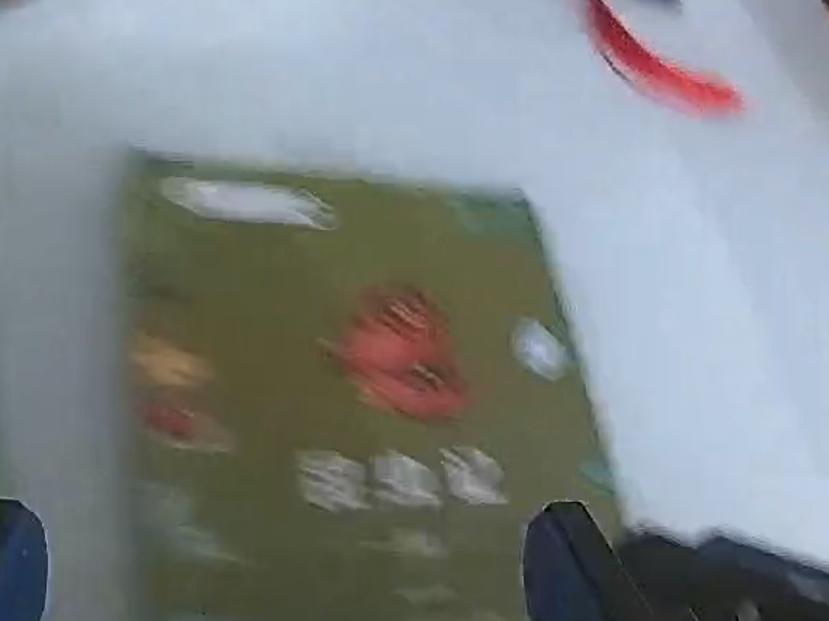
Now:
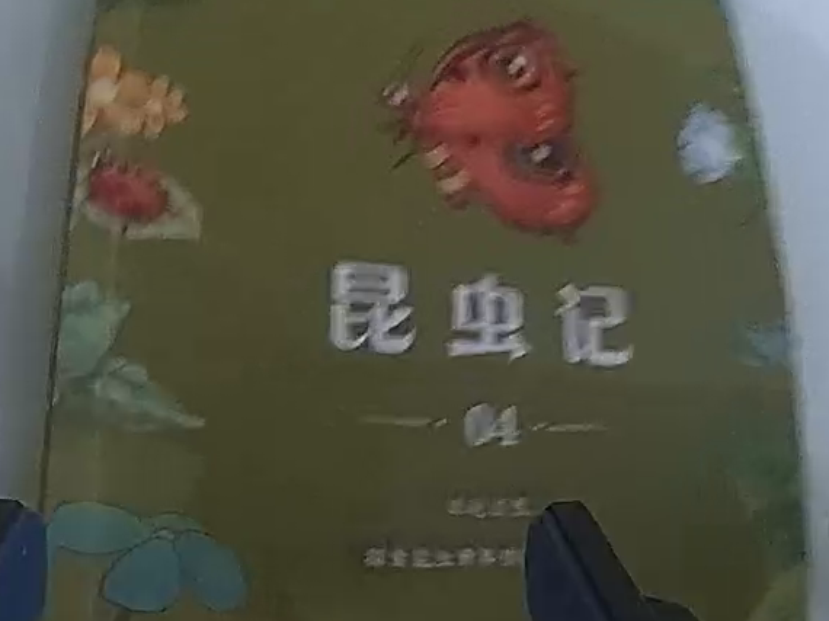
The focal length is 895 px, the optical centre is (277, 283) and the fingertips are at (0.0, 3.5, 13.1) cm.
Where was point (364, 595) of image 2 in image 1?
out of view
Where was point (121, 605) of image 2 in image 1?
out of view
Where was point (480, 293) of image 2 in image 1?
[398, 463]
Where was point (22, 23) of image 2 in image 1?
[74, 311]
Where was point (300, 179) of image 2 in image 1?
[274, 404]
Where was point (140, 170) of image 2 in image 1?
[175, 407]
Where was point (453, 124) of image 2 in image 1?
[365, 358]
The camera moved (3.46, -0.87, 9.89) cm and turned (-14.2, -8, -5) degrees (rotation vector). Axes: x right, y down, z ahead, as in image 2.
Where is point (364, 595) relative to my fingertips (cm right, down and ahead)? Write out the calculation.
In image 1: out of view, so can't triangulate
Depth ≈ 15.3 cm
Right of the camera ≈ 1.6 cm
Down from the camera ≈ 5.6 cm
Offset = (right, down, depth) - fingertips = (1.6, 5.6, 15.3) - (0.0, 3.5, 13.1) = (1.6, 2.1, 2.2) cm
Between the fingers? no
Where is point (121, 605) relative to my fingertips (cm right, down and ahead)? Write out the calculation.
In image 1: out of view, so can't triangulate
Depth ≈ 14.5 cm
Right of the camera ≈ -2.7 cm
Down from the camera ≈ 5.5 cm
Offset = (right, down, depth) - fingertips = (-2.7, 5.5, 14.5) - (0.0, 3.5, 13.1) = (-2.7, 2.0, 1.4) cm
Between the fingers? no
